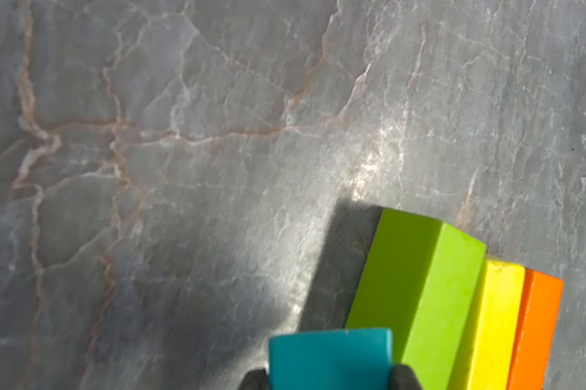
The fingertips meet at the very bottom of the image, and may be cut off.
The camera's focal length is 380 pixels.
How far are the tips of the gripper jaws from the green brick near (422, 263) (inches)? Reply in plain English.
Straight-line range from the fingertips to the green brick near (422, 263): 2.0 inches.
